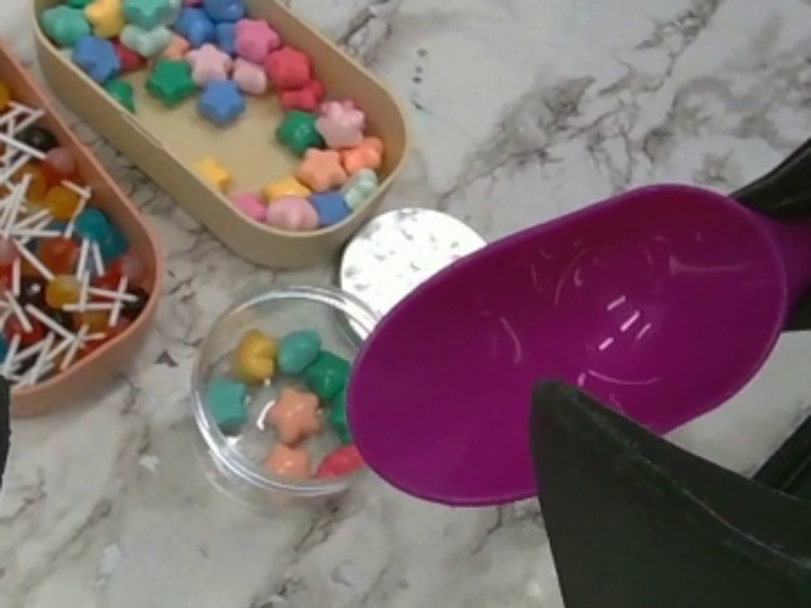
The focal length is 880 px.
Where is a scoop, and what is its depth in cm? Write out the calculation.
Position in the image: (649, 298)
Opposite edges: (629, 194), (726, 398)
Apparent size = sqrt((726 - 629)**2 + (398 - 194)**2) = 226 px
Real size ~ 5.7 cm
Depth = focal length * real size / apparent size = 880 * 5.7 / 226 = 22.2 cm
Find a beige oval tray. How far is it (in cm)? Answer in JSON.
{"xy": [262, 155], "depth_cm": 43.4}
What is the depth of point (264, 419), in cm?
38.4
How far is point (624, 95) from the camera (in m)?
0.500
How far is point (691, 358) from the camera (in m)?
0.229
